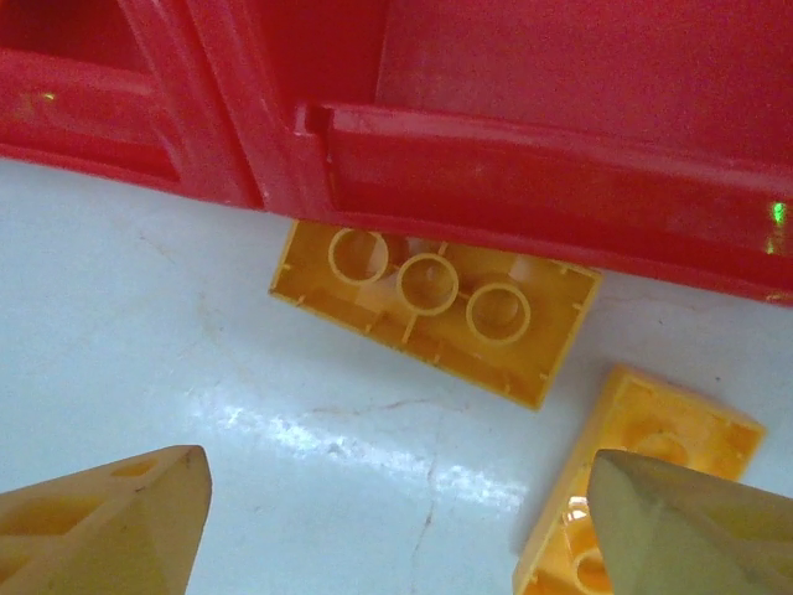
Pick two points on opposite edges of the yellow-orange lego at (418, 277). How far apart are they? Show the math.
Real size ~ 6.2 cm
Edges: (295, 224), (570, 342)
Apparent size = sqrt((570 - 295)**2 + (342 - 224)**2) = 299 px
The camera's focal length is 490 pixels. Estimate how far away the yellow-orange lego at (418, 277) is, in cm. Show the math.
Depth = focal length * real size / apparent size = 490 * 6.2 / 299 = 10.2 cm
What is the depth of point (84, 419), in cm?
15.1
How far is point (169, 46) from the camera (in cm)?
6.6
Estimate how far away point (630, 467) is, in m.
0.081
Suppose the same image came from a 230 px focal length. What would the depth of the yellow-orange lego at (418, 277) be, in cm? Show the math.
Depth = focal length * real size / apparent size = 230 * 6.2 / 299 = 4.8 cm
